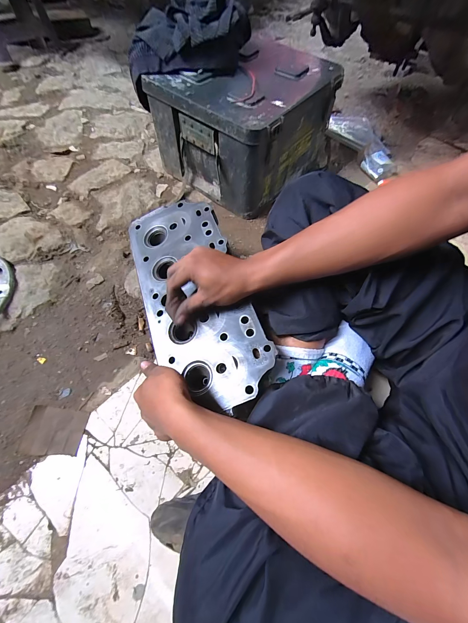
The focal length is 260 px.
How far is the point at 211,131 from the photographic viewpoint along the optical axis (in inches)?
24.43

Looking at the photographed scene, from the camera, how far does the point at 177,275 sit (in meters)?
0.369

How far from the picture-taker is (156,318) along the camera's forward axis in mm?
432

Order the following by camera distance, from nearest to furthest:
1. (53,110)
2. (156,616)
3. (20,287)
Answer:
(156,616)
(20,287)
(53,110)

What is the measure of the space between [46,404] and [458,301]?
0.676 metres

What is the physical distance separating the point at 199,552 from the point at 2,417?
1.456ft

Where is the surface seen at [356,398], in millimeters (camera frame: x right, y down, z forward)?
(158, 113, 323)

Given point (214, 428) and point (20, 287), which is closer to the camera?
point (214, 428)

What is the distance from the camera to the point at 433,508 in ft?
0.576

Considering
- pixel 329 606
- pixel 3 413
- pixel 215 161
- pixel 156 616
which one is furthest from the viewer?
pixel 215 161

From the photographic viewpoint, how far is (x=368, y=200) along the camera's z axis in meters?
0.312

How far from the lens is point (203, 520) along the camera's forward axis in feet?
0.793

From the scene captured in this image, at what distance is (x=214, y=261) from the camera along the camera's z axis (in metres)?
0.359

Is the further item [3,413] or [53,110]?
[53,110]

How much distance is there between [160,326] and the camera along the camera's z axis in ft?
1.394

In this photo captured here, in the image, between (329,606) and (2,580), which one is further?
(2,580)

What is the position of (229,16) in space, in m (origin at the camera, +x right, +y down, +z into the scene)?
(-0.009, -0.620, 0.594)

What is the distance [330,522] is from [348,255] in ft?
0.914

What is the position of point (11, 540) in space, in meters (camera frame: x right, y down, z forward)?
(-0.325, 0.335, 0.352)

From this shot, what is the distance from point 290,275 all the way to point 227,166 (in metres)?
0.439

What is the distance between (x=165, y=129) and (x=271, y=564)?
0.873m

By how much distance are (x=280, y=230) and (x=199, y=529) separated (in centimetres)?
39.6

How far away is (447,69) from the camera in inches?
30.92
